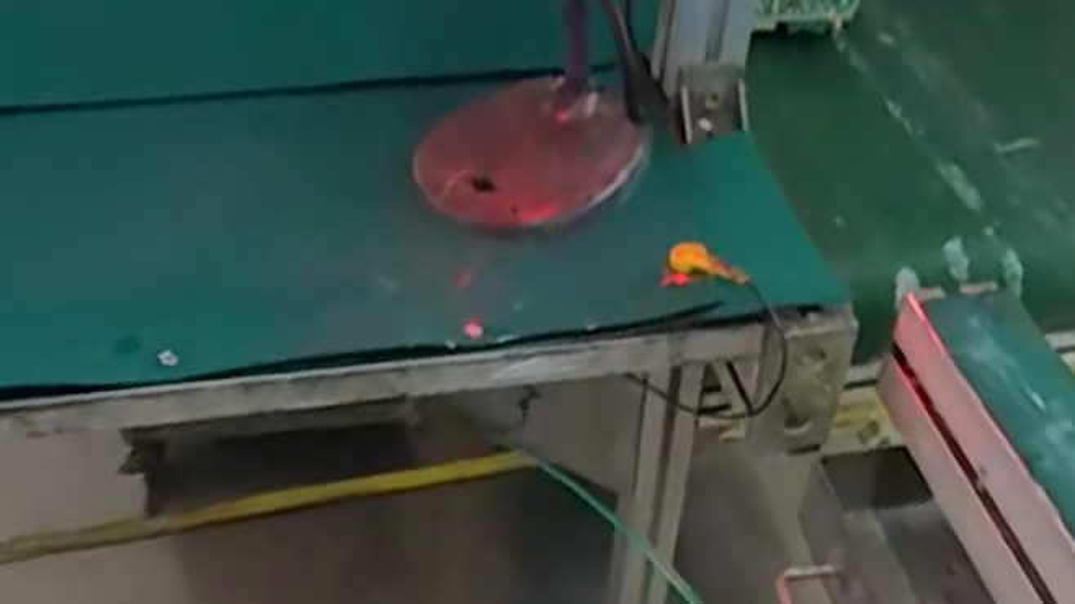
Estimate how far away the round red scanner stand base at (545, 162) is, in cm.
54.6
